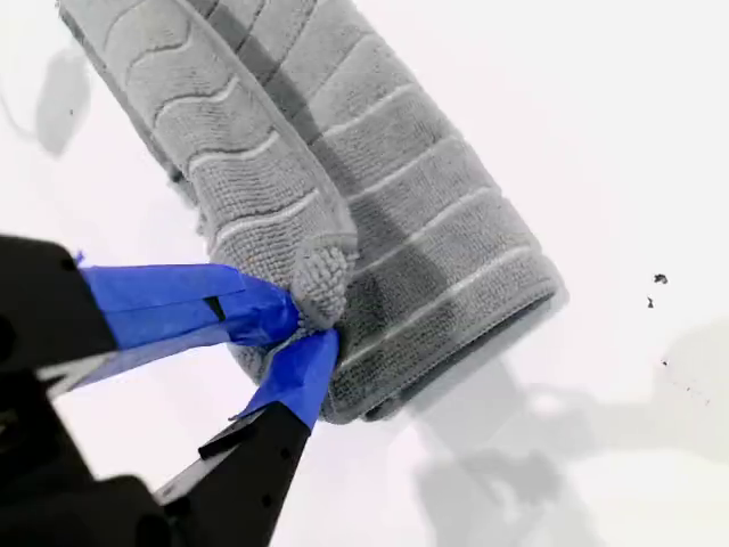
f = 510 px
Query: Let me know the depth of the spot at (x=649, y=52). [m]
Result: 0.159
Query: Let me know the depth of the spot at (x=385, y=450). [m]
Result: 0.232
Query: Let me know the depth of the spot at (x=91, y=407). [m]
Result: 0.357
